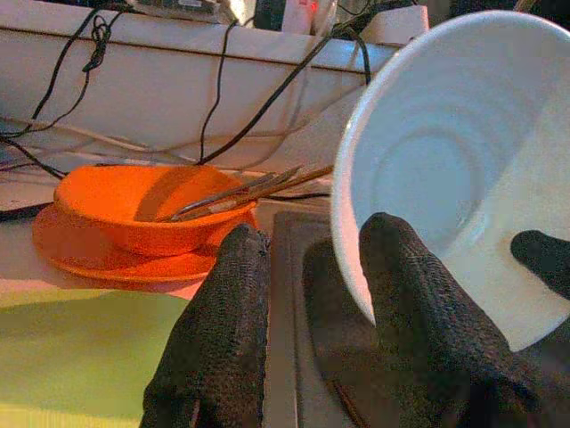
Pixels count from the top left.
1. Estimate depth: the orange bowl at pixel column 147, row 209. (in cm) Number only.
40.8
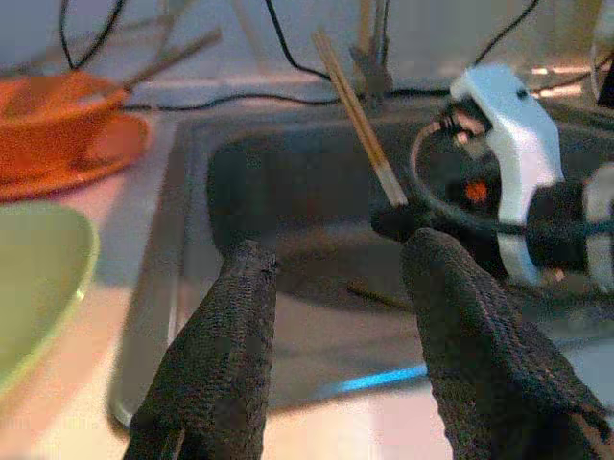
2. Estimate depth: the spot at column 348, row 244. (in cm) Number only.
55.5
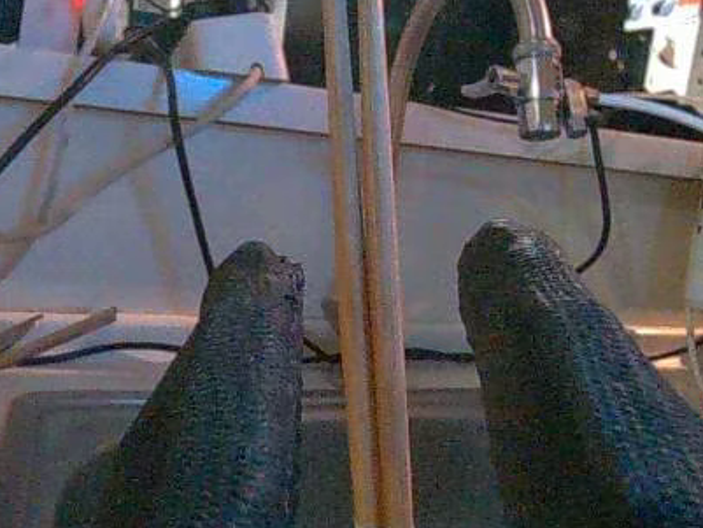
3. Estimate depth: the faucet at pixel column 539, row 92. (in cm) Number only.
38.9
